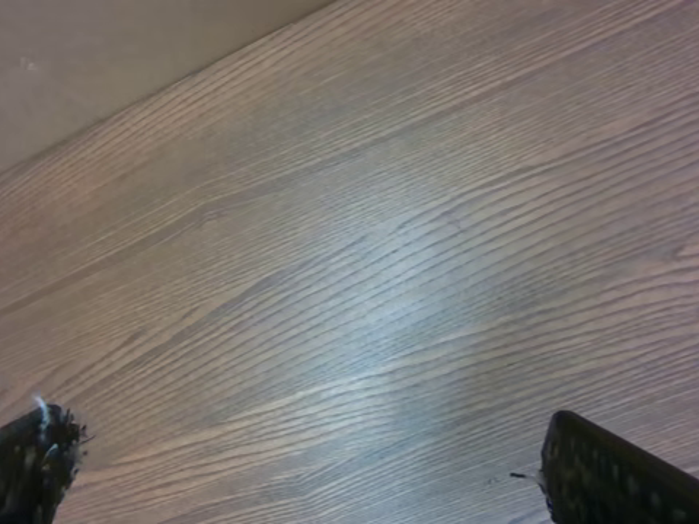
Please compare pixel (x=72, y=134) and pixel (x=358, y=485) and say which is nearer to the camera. Pixel (x=358, y=485), it seems.
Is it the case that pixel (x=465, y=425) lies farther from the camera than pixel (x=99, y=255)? No
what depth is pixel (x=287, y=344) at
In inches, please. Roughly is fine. I'd estimate 18 inches.
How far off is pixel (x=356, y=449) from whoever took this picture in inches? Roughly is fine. Looks like 18 inches.
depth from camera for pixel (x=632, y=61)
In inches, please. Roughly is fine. 18 inches from the camera.
